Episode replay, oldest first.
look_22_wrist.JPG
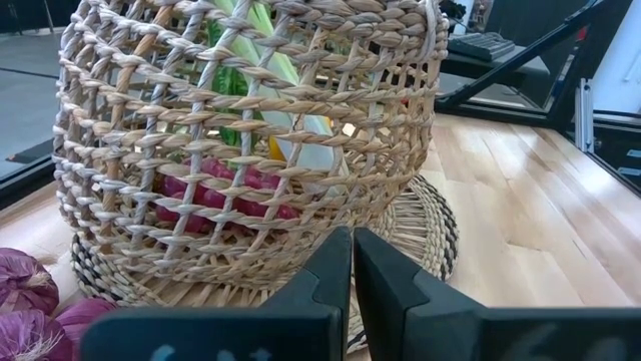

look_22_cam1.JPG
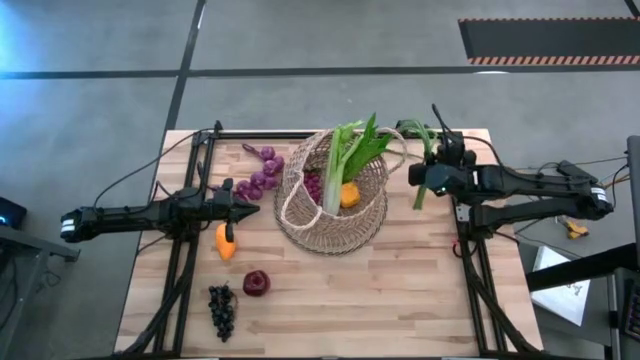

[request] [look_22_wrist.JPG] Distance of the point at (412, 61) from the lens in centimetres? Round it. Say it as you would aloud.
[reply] sixteen centimetres
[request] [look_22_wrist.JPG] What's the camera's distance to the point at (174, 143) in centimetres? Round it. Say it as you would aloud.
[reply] thirteen centimetres
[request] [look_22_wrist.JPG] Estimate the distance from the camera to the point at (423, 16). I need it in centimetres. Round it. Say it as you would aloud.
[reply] sixteen centimetres
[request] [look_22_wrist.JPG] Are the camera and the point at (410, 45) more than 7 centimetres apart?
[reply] yes
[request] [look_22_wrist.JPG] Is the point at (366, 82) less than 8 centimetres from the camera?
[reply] no
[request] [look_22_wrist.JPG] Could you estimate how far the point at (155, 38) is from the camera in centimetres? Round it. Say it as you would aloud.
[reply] thirteen centimetres
